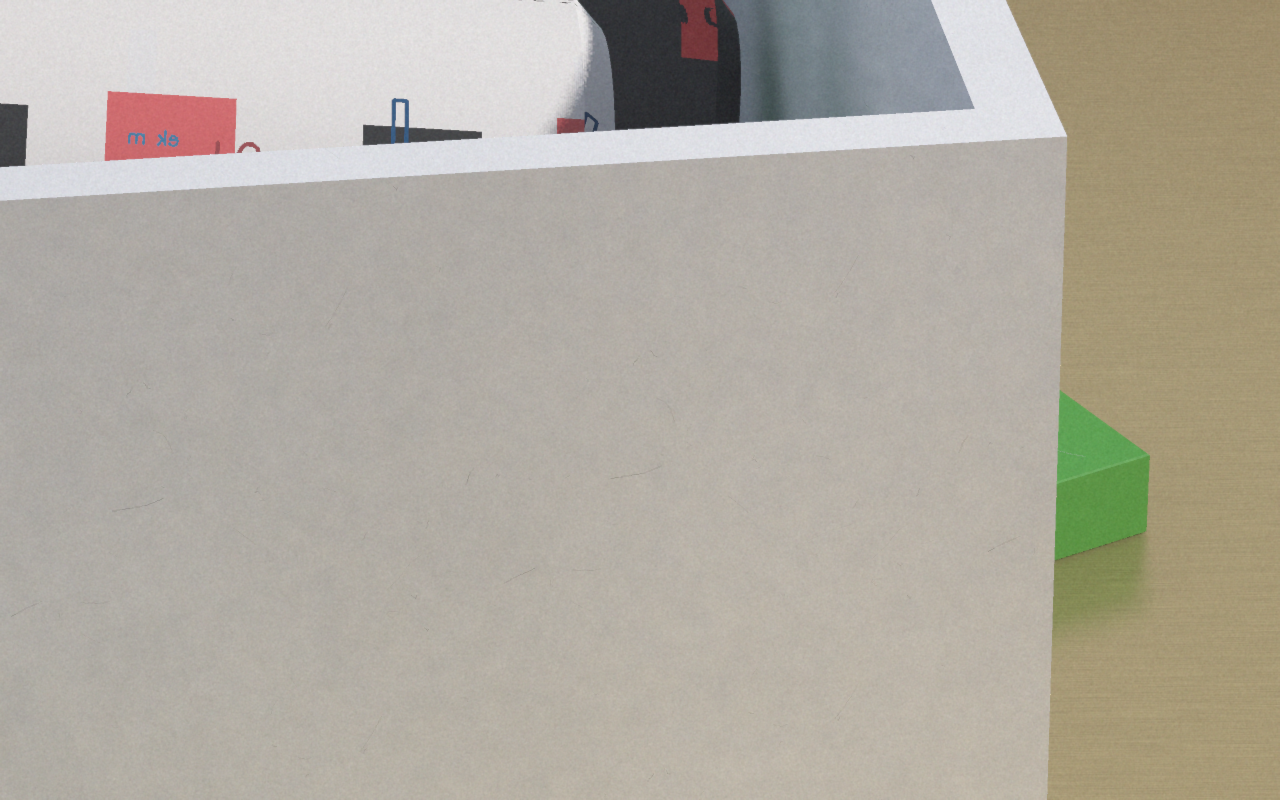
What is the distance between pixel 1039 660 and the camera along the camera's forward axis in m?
0.49

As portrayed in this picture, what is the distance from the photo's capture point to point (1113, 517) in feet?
2.26

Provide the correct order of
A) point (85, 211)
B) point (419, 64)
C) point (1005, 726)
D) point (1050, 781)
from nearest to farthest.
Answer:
point (85, 211) → point (1005, 726) → point (419, 64) → point (1050, 781)

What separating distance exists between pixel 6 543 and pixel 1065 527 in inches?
10.85

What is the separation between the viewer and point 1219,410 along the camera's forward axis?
2.424 feet

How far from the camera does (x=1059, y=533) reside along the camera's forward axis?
0.69 m

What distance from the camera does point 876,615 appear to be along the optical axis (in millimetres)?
482

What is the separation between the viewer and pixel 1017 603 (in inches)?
19.01

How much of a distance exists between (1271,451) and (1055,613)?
0.08 m

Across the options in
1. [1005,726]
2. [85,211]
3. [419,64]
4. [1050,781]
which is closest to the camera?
[85,211]

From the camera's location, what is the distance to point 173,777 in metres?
0.49

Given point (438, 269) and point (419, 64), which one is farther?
point (419, 64)

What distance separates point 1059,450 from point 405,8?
0.579ft

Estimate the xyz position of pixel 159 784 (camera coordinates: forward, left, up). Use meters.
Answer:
(0.486, 0.067, -0.053)

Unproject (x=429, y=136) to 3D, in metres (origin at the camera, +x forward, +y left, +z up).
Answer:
(0.573, 0.034, 0.043)

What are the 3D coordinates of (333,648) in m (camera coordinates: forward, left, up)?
(0.478, 0.042, -0.034)

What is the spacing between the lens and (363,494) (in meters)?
0.47

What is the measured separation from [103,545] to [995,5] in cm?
14.4

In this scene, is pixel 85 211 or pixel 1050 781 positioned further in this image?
pixel 1050 781

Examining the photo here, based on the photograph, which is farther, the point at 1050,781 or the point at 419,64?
the point at 1050,781

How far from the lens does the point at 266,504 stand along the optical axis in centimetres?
46.6

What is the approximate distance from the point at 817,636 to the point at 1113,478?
215 mm

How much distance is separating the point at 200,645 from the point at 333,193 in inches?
2.75
